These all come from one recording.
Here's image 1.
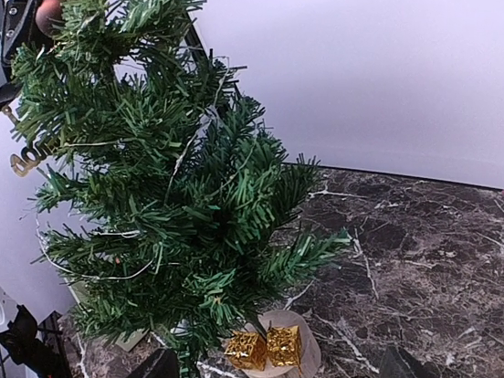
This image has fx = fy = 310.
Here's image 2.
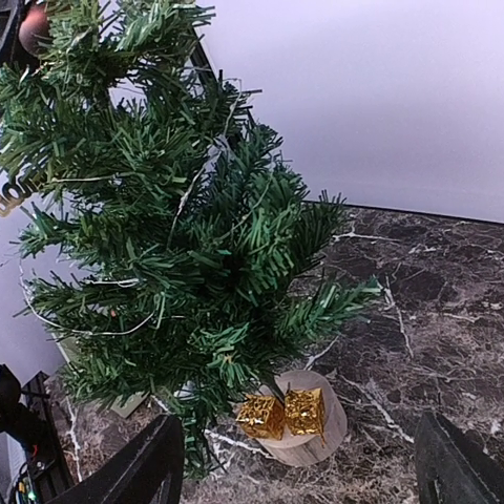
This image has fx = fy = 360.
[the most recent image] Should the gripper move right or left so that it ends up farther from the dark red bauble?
Right.

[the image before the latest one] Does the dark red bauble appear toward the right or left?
Left.

